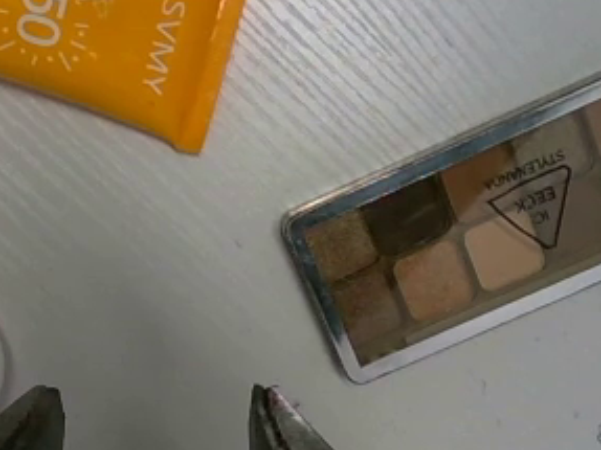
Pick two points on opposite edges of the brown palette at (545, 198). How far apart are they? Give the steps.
True size ~ 5.0 cm
Opposite edges: (511, 119), (581, 283)
Apparent size = sqrt((581 - 511)**2 + (283 - 119)**2) = 178 px
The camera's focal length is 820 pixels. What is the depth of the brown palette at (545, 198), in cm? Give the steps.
Distance = focal length * true size / apparent size = 820 * 5.0 / 178 = 23.0 cm
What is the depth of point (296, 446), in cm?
11.4
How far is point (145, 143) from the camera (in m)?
0.223
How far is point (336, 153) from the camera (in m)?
0.224
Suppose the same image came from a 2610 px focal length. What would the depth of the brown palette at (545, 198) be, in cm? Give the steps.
Distance = focal length * true size / apparent size = 2610 * 5.0 / 178 = 73.3 cm
